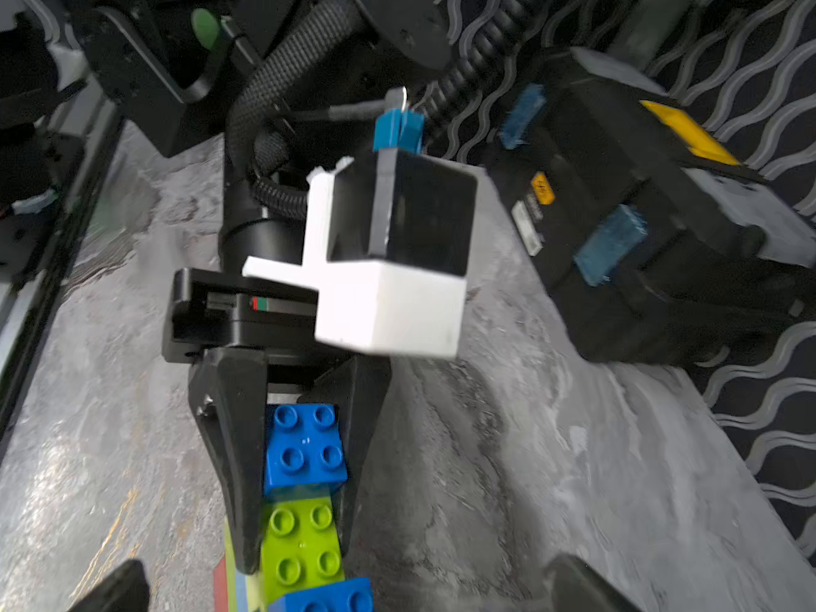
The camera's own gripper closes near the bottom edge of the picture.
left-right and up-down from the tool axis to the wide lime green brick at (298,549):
left 0.9 in, then down 1.7 in
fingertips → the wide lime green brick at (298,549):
2.6 in
